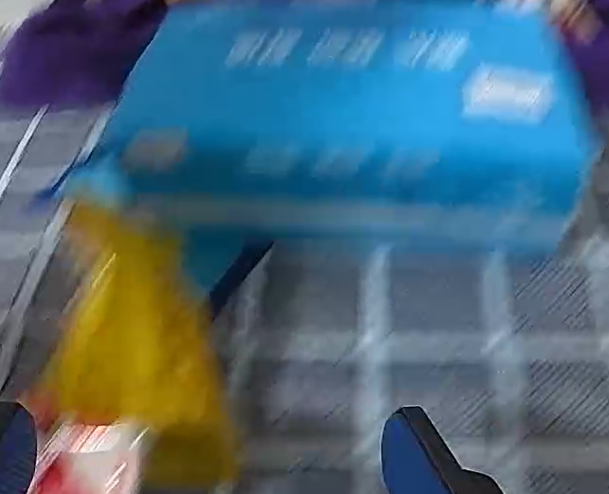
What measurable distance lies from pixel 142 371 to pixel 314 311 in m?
0.071

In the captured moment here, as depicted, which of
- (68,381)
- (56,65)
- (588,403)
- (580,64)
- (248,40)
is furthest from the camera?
(56,65)

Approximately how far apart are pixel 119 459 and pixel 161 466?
21 millimetres

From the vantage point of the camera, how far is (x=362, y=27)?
20.0cm

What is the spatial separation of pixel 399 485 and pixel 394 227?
0.360 ft

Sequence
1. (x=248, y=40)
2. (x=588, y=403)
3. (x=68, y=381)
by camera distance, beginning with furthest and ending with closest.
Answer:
1. (x=248, y=40)
2. (x=588, y=403)
3. (x=68, y=381)

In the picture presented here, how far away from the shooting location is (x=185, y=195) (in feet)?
0.650

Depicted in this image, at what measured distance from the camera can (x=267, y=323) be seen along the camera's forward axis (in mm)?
199

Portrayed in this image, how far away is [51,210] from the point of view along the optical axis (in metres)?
0.239

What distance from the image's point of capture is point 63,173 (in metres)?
0.252

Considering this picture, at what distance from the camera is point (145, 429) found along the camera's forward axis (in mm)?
144

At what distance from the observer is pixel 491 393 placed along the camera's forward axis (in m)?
0.176

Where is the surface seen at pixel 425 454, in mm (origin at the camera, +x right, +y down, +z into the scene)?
(22, 35, 95)

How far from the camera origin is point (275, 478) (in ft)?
0.536

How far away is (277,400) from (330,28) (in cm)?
12.9

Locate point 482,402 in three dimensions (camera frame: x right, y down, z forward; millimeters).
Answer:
(57, 48, 174)

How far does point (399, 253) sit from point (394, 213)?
2.4cm

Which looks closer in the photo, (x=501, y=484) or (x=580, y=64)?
(x=501, y=484)

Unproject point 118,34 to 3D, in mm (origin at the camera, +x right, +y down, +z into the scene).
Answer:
(-104, -123, 309)

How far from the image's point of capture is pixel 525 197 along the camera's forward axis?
0.576 ft

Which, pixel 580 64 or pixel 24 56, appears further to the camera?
pixel 24 56

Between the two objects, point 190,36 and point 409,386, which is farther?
point 190,36

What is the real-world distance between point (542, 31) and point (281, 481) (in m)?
0.181
